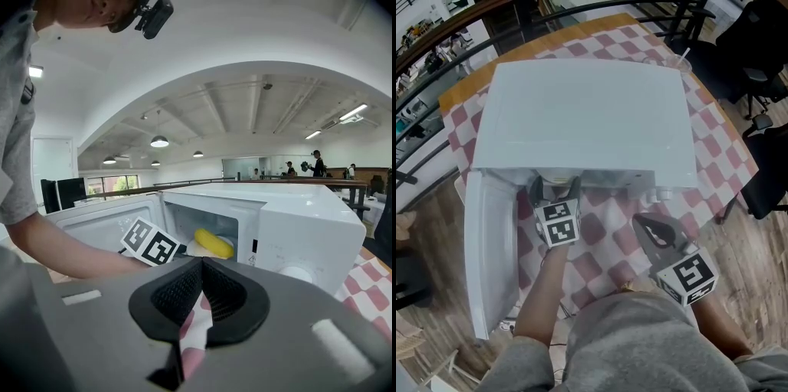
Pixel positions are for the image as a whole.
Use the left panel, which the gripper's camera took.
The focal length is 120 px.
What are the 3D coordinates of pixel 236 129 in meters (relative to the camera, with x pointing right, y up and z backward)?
(1.763, 2.986, -4.587)

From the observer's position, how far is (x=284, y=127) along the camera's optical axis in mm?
3649

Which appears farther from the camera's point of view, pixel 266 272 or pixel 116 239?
pixel 116 239

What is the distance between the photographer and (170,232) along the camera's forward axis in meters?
0.40

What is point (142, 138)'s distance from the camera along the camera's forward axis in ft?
14.27

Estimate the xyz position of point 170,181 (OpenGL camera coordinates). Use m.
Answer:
(-1.281, 0.726, -5.868)

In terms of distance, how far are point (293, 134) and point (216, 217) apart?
240.36 inches

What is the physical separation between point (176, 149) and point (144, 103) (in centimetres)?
456.0

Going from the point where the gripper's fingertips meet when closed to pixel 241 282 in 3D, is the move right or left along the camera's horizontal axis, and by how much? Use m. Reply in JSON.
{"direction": "right", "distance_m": 0.028}

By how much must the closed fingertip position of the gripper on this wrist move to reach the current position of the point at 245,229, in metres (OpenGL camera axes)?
(0.070, 0.006, -0.047)

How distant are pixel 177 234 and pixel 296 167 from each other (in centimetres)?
578.9

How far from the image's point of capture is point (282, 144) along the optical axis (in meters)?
4.14

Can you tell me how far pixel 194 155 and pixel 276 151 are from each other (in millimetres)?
3789

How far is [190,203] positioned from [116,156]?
5944mm

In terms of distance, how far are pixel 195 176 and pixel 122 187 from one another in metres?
3.73

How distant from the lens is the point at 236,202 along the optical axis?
15.9cm

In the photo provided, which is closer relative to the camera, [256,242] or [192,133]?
[256,242]

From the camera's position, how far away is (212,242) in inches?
12.93

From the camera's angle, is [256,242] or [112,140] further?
[112,140]

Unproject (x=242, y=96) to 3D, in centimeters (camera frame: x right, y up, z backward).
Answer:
(135.4, 298.5, -266.8)

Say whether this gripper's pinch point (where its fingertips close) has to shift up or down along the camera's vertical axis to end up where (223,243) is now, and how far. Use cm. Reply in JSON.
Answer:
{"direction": "down", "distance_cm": 8.6}

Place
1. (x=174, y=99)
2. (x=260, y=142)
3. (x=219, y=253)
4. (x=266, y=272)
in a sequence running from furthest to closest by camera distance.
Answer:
(x=260, y=142) > (x=174, y=99) > (x=219, y=253) > (x=266, y=272)

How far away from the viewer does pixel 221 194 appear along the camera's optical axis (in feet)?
0.64

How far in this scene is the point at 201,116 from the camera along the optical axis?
3697 millimetres

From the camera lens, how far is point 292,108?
8.190 feet

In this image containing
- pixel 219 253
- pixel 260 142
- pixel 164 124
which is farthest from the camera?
pixel 260 142

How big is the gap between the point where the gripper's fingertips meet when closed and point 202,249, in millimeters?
261
